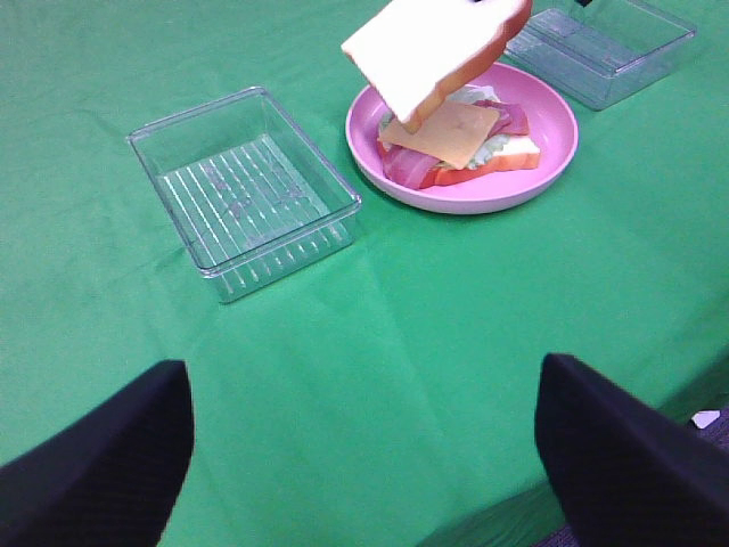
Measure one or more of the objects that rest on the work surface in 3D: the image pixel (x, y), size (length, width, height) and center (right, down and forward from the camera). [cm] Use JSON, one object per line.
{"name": "clear wire basket", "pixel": [251, 198], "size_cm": [18.7, 13.2, 4.7], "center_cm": [-10.2, -7.4, 48.3]}

